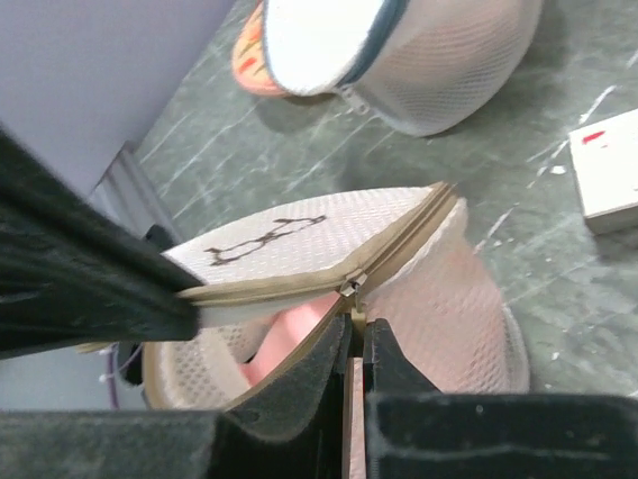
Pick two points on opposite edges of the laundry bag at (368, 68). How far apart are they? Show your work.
Actual span ≈ 17.0 cm
Endpoints: (267, 68), (515, 68)
Span in pixels = 515 - 267 = 248 px
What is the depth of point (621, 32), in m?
0.317
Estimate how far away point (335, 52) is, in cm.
28.6
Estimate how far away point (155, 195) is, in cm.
58.6
